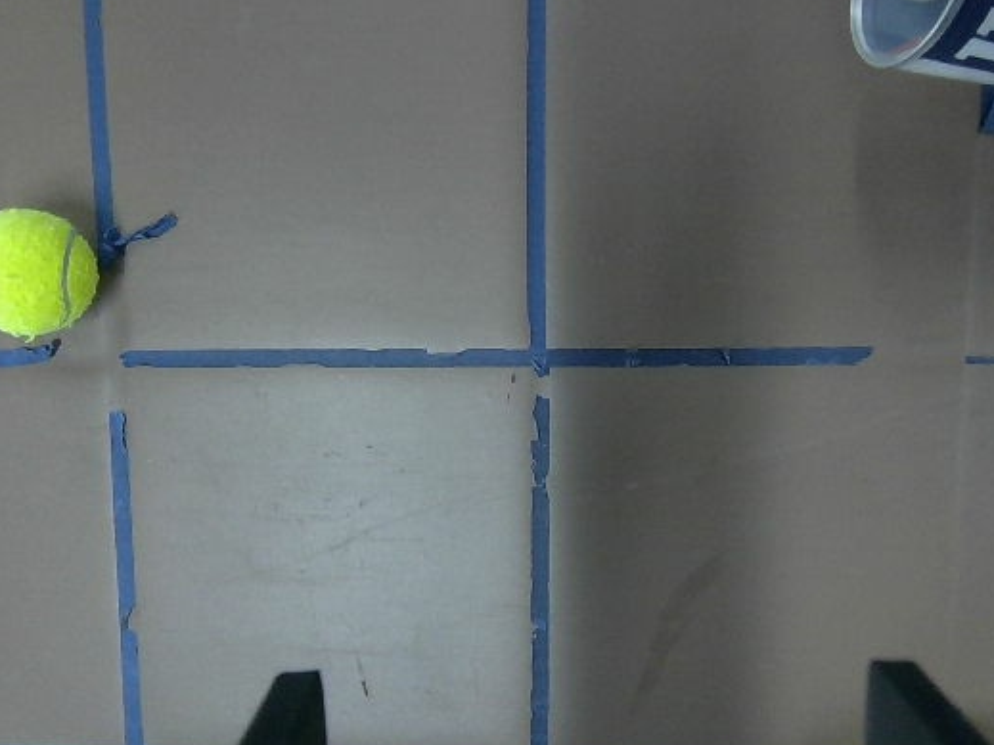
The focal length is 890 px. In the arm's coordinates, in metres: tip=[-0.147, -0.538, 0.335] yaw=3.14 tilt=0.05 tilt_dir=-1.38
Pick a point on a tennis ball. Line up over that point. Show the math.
Tennis ball: at (23, 276)
Spot straight below the gripper: (553, 431)
Offset right in the image ≈ -0.263 m
Offset up in the image ≈ 0.091 m
Image right, in the arm's axes = (cos(yaw), sin(yaw)) = (cos(3.14), sin(3.14)) = (-1.000, 0.002)
Image up, in the arm's axes = (-sin(yaw), cos(yaw)) = (-0.002, -1.000)
Move = offset right × image right + offset up × image up = -0.263 × (-1.000, 0.002) + 0.091 × (-0.002, -1.000) = (0.263, -0.092) m
Goal = tip + move = (-0.147, -0.538) + (0.263, -0.092) = (0.116, -0.630) m
Distance to move = √(0.263² + (-0.092)²) = 0.279 m
Lined up to begin with (within 0.02 m)? 0.279 ≥ 0.02, so no
